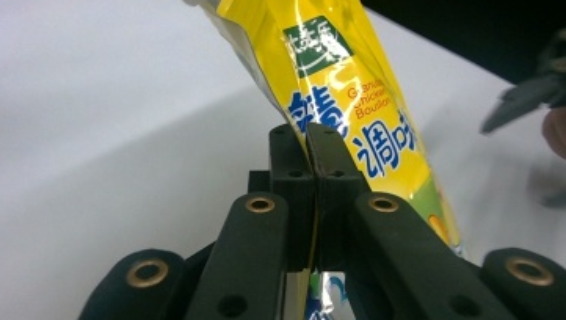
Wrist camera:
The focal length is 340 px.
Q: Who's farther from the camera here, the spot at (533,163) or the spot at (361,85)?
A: spot at (533,163)
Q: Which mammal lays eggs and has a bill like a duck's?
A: The platypus
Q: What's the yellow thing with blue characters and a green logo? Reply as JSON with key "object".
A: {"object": "bag of granulated chicken bouillon"}
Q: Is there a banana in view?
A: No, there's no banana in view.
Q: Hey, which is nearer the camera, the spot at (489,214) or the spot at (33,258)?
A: spot at (33,258)
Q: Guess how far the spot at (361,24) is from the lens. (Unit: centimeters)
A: 13.6
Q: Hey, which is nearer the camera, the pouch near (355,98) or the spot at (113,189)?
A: pouch near (355,98)
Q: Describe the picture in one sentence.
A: A black gripper holds a yellow seasoning packet over a white surface, with a dark area and part of another dark object off to the right.
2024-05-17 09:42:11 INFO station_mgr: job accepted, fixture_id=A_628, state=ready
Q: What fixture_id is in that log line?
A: A_628
